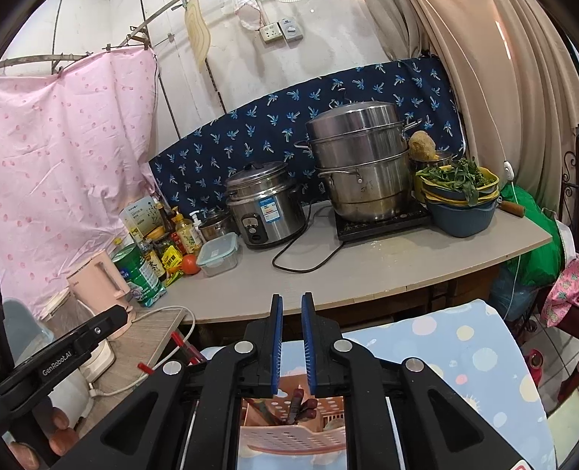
So how far away from us is the basket at (293, 439) in this picture (centimetres)? Return JSON. -> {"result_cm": 18.6}
What's the range from the camera to the point at (306, 239) (centimetres)? Return JSON. -> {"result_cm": 76.5}
The point at (302, 269) is how far from the camera (centimetres)? Return JSON. -> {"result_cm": 61.5}
Report the depth value at the point at (300, 439). Measure in centimetres. Return JSON. -> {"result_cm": 18.5}
How far back is the point at (285, 54) relative to the point at (448, 117), as seen by the camera (centimetres)? Return JSON. -> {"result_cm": 16.6}
How far are the basket at (293, 439) and the point at (121, 198) from each other (centimetres)? Return JSON. -> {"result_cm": 109.6}
Checking: how far is the point at (121, 198) from my camera right now (centimetres)? Return JSON. -> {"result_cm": 85.2}
